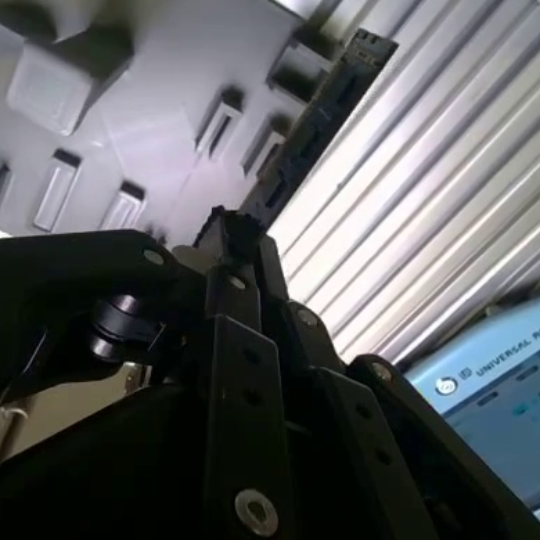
Let me know the length of the ram. Reply in plain English.
It measures roughly 5.7 cm.
